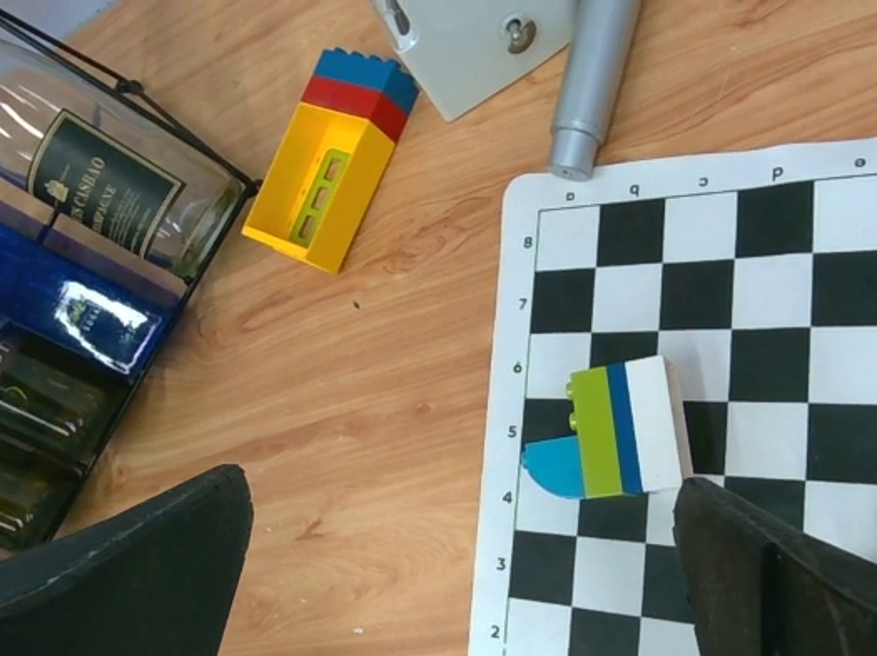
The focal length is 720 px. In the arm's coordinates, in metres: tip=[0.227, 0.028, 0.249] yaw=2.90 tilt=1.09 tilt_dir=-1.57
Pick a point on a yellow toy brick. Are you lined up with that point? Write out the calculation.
Yellow toy brick: at (334, 151)
Going straight down, the gripper lands at: (681, 500)
Gap right in the image ≈ -0.224 m
Gap up in the image ≈ 0.242 m
Image right, in the arm's axes = (cos(yaw), sin(yaw)) = (cos(2.90), sin(2.90)) = (-0.971, 0.239)
Image up, in the arm's axes = (-sin(yaw), cos(yaw)) = (-0.239, -0.971)
Move = gap right * image right + gap up * image up = -0.224 * (-0.971, 0.239) + 0.242 * (-0.239, -0.971) = (0.160, -0.289) m
Target = tip + move = (0.227, 0.028) + (0.160, -0.289) = (0.387, -0.261) m
Distance to move = sqrt(0.160^2 + (-0.289)^2) = 0.330 m
Lined up (within 0.02 m)? 0.330 >= 0.02, so no
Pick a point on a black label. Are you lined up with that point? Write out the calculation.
Black label: at (102, 184)
Going straight down, the gripper lands at: (681, 500)
Gap right in the image ≈ -0.327 m
Gap up in the image ≈ 0.198 m
Image right, in the arm's axes = (cos(yaw), sin(yaw)) = (cos(2.90), sin(2.90)) = (-0.971, 0.239)
Image up, in the arm's axes = (-sin(yaw), cos(yaw)) = (-0.239, -0.971)
Move = gap right * image right + gap up * image up = -0.327 * (-0.971, 0.239) + 0.198 * (-0.239, -0.971) = (0.270, -0.270) m
Target = tip + move = (0.227, 0.028) + (0.270, -0.270) = (0.497, -0.242) m
Distance to move = sqrt(0.270^2 + (-0.270)^2) = 0.382 m
Lined up (within 0.02 m)? 0.382 >= 0.02, so no
